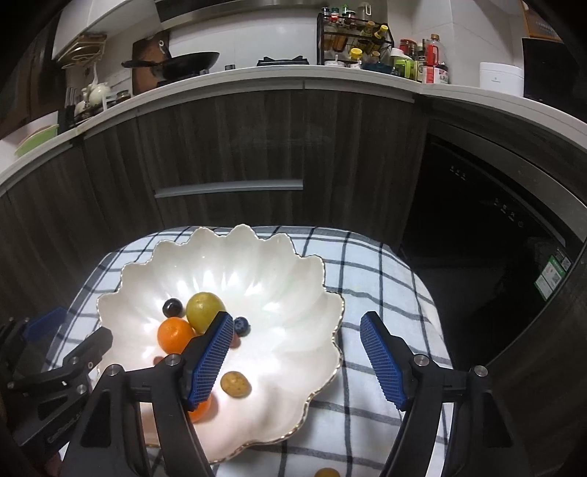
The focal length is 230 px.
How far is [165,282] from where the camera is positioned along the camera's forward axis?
10.77 inches

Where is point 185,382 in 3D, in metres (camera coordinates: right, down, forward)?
(-0.039, 0.046, 0.063)

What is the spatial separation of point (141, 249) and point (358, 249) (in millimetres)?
403

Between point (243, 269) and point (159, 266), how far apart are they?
0.395ft

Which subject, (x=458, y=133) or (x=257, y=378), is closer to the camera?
(x=257, y=378)

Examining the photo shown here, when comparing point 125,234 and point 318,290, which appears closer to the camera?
point 318,290

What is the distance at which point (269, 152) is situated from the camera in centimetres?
66.7

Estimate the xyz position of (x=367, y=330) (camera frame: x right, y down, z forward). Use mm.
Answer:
(35, 38, 104)

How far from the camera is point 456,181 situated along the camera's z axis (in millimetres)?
458

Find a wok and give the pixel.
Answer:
(183, 62)

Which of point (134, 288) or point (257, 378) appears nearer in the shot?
point (257, 378)

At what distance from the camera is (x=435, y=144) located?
1.723 feet

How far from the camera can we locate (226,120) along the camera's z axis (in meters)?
0.591

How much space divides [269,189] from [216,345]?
0.710m

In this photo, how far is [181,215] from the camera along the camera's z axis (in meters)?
0.804

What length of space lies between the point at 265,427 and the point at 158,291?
225mm

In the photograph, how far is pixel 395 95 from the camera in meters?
0.525

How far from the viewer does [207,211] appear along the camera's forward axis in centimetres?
79.9

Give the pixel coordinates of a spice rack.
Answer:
(352, 40)
